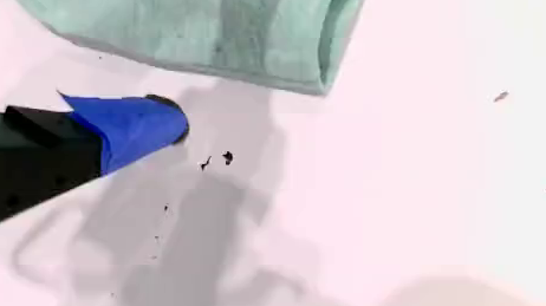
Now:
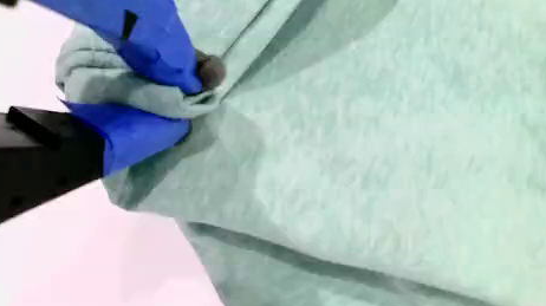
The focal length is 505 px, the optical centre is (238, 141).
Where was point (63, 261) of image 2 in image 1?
out of view
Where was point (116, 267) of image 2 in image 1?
out of view
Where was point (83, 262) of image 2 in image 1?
out of view
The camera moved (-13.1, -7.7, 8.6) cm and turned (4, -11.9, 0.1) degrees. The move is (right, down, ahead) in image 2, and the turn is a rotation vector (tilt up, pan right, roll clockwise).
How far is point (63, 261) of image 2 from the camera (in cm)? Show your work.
In image 1: out of view, so can't triangulate
Estimated depth ≈ 26.3 cm
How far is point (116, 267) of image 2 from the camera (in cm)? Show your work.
In image 1: out of view, so can't triangulate
Estimated depth ≈ 23.6 cm
